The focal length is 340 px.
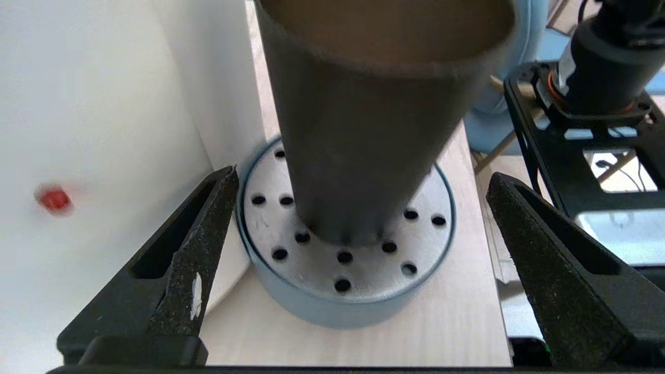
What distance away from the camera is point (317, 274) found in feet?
0.540

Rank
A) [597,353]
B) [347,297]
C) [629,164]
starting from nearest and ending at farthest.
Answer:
[597,353] → [347,297] → [629,164]

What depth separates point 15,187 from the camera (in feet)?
0.264

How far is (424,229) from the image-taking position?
0.607 ft

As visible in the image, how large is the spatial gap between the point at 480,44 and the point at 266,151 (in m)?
0.130

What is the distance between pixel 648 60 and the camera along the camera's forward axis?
12.42 inches

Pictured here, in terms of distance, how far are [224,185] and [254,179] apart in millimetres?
69

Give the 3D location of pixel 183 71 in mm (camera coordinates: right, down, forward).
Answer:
(-47, -38, 105)

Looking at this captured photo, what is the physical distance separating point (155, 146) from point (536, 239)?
116 mm

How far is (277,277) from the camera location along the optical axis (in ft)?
0.534

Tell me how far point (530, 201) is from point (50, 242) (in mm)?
142

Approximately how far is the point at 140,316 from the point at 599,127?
0.456m

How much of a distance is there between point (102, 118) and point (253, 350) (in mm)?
153

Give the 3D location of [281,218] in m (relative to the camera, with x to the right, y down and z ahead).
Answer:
(-0.027, 0.014, 0.178)

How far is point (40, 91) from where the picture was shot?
2.92 inches

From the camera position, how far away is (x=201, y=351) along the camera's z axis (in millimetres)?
64

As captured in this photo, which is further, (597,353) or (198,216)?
(198,216)

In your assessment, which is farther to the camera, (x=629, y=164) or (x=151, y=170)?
(x=629, y=164)

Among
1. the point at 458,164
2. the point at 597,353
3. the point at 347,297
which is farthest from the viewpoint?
the point at 458,164

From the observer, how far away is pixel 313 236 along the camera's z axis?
0.174m

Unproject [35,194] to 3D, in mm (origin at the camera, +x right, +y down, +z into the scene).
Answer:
(-75, 1, 84)

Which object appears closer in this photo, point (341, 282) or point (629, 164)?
point (341, 282)

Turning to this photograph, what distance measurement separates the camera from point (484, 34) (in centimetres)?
11.0
